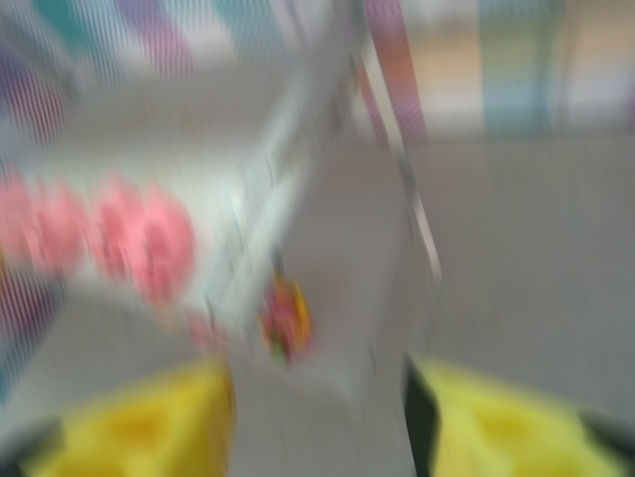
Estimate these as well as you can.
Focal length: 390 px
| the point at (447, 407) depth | 0.069 m |
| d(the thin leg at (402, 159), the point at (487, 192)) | 0.248 m |
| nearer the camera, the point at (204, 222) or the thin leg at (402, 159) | the point at (204, 222) |
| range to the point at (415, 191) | 0.378 m |
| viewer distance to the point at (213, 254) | 0.158 m |
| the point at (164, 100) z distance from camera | 0.298 m |
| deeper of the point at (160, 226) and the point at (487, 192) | the point at (487, 192) |
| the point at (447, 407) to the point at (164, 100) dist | 0.301 m |
